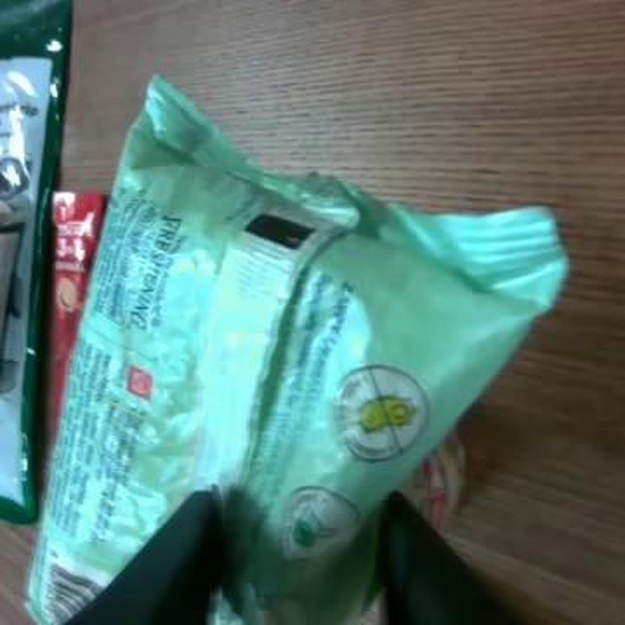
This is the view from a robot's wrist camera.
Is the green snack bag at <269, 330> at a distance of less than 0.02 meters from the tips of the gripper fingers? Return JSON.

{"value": false}

